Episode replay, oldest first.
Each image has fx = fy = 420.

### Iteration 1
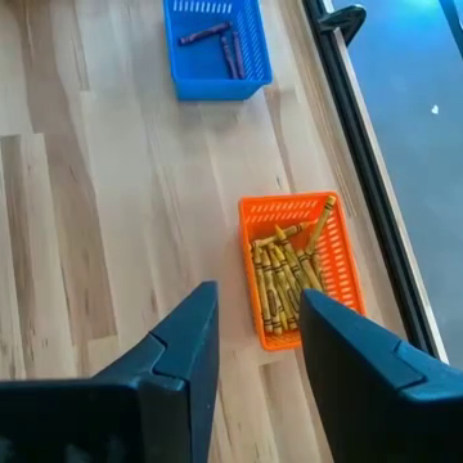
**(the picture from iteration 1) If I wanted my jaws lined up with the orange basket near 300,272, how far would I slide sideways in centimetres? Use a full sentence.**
Taken left-right from the claw, the orange basket near 300,272 is located 6.8 centimeters to the right.

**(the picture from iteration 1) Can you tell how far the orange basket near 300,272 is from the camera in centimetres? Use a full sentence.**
Along the camera's viewing axis, the orange basket near 300,272 is 46.0 centimeters out.


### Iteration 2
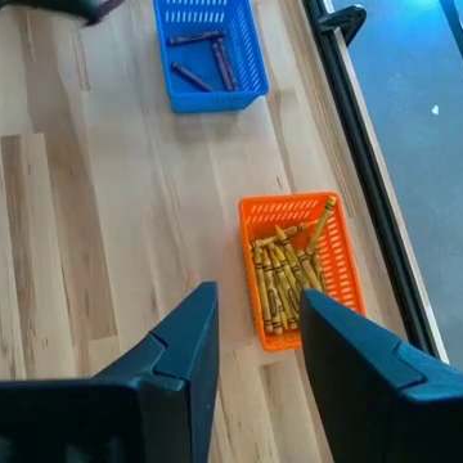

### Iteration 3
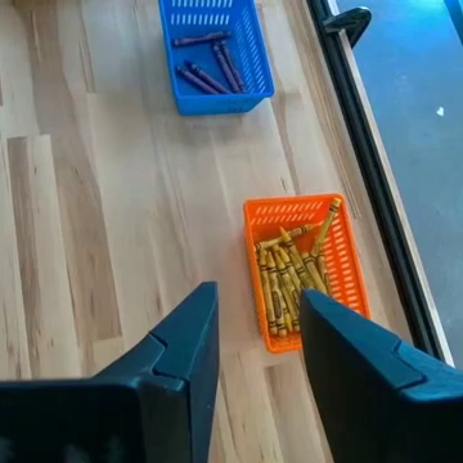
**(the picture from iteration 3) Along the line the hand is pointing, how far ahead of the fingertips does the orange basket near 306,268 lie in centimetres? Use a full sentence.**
Along the gripper's pointing direction, the orange basket near 306,268 lies ahead of the fingertips by 32.3 centimeters.

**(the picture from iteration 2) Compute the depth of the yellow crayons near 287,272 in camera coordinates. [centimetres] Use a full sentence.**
The camera's distance to the yellow crayons near 287,272 comes out to 45.7 centimeters.

